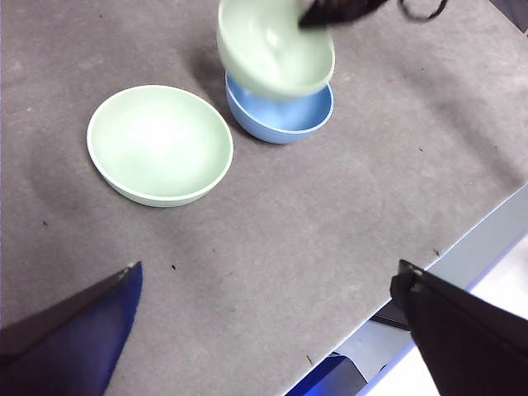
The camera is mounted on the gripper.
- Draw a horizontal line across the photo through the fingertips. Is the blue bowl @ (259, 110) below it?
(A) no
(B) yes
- A
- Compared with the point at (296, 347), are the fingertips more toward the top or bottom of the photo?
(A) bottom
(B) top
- B
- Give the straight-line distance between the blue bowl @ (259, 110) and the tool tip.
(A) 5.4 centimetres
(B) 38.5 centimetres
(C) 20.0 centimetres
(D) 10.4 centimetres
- B
